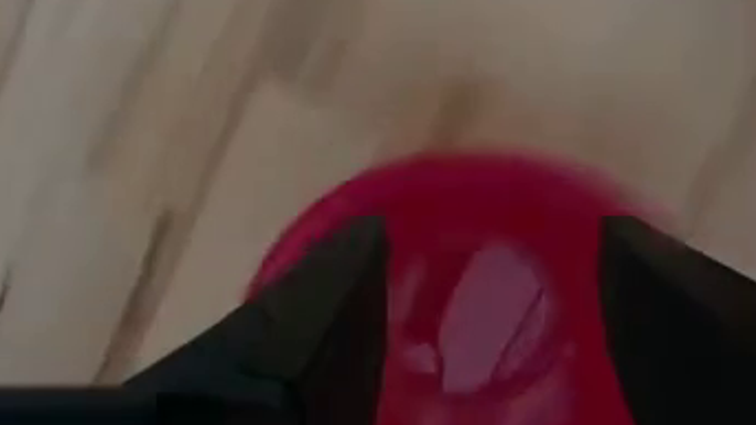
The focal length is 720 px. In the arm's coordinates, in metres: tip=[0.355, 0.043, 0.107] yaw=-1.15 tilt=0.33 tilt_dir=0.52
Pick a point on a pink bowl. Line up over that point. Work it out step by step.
Pink bowl: pixel (483, 282)
Going straight down, the gripper lands at: (495, 193)
Offset right in the picture ≈ -0.003 m
Offset up in the picture ≈ -0.026 m
Picture right, in the arm's axes = (cos(yaw), sin(yaw)) = (cos(-1.15), sin(-1.15)) = (0.408, -0.913)
Picture up, in the arm's axes = (-sin(yaw), cos(yaw)) = (0.913, 0.408)
Move = offset right × picture right + offset up × picture up = -0.003 × (0.408, -0.913) + (-0.026) × (0.913, 0.408) = (-0.025, -0.008) m
Target = tip + move = (0.355, 0.043) + (-0.025, -0.008) = (0.330, 0.035) m
Distance to move = √((-0.025)² + (-0.008)²) = 0.026 m
Lined up before moving (within 0.02 m)? 0.026 ≥ 0.02, so no
